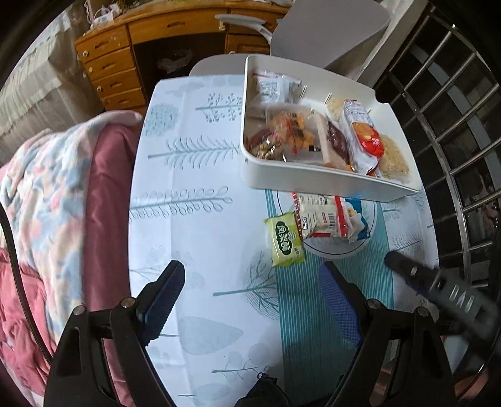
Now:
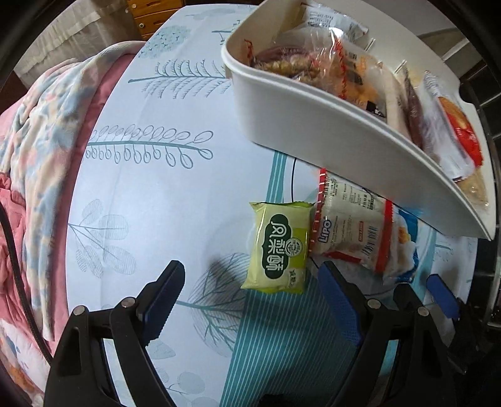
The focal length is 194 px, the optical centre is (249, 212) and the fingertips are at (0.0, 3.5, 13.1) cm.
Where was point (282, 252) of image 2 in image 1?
[287, 240]
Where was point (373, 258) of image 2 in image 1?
[337, 230]
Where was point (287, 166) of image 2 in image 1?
[274, 195]
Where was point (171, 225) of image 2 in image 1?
[220, 247]
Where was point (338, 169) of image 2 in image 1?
[301, 189]
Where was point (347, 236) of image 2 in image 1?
[317, 222]
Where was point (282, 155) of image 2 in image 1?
[269, 190]
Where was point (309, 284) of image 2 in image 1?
[306, 255]
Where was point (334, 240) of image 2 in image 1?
[311, 226]
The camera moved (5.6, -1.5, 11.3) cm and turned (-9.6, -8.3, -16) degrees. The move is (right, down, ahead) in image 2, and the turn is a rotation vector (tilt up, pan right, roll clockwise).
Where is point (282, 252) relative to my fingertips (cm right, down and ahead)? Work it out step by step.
In image 1: (287, 240)
Lens distortion: small
With the camera's turn undone = (287, 240) rotated by (9.6, 8.3, 16) degrees = (311, 222)
Parallax in y = 222 - 252 = -30 px
Pixels from centre = 222 - 212 = 10 px
Depth = (focal length * move down - pixels from centre * move ahead) / parallax = (194 * (-1.5) - 10 * 11.3) / (-30) = (-291 - 113) / (-30) = -404 / (-30) = 13.5 cm
Right of the camera ~ 2.4 cm
Down from the camera ~ 2.9 cm
From the fingertips = (right, down, depth) - fingertips = (2.4, 2.9, 13.5) - (0.0, 3.5, 13.1) = (2.4, -0.6, 0.4) cm
Between the fingers? maybe
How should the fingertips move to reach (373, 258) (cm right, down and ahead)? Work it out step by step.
In image 1: (337, 230)
Lens distortion: large, but it has little effect on this depth
With the camera's turn undone = (337, 230) rotated by (9.6, 8.3, 16) degrees = (367, 227)
Parallax in y = 227 - 258 = -31 px
Pixels from centre = 227 - 212 = 15 px
Depth = (focal length * move down - pixels from centre * move ahead) / parallax = (194 * (-1.5) - 15 * 11.3) / (-31) = (-291 - 169.5) / (-31) = -460.5 / (-31) = 14.9 cm
Right of the camera ~ 11.5 cm
Down from the camera ~ 4.3 cm
From the fingertips = (right, down, depth) - fingertips = (11.5, 4.3, 14.9) - (0.0, 3.5, 13.1) = (11.5, 0.8, 1.8) cm
Between the fingers? no
